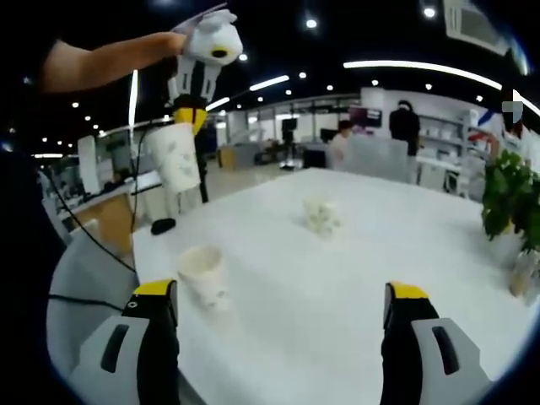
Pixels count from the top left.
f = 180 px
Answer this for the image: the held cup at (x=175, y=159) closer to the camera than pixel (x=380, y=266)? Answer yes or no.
Yes.
